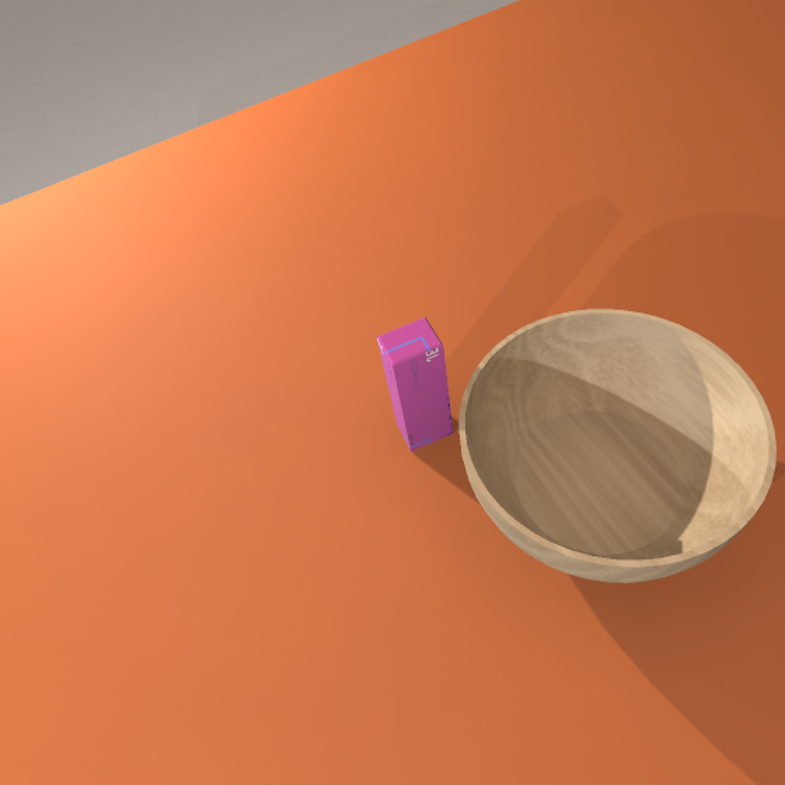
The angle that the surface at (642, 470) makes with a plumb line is 90°.
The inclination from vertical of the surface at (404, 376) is 0°.
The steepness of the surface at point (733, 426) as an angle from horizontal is 74°.
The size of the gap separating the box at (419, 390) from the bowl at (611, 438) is 1.1 cm.
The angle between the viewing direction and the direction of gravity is 36°.
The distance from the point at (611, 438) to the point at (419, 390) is 8.5 cm.
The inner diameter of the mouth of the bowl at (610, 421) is 10.3 cm.
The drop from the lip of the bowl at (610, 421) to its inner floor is 4.2 cm.
